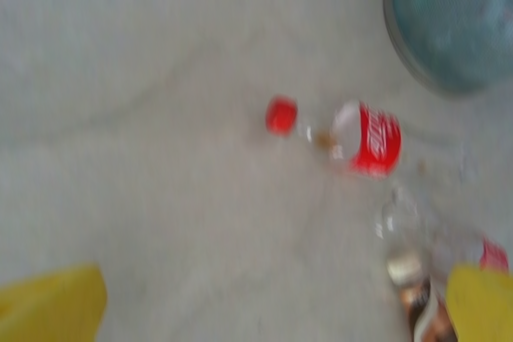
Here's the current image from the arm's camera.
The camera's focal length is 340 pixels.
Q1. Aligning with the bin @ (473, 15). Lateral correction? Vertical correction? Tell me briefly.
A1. The move is 21.1 cm to the right and 4.9 cm up.

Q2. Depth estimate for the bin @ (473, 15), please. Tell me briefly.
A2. Maybe 35.5 cm.

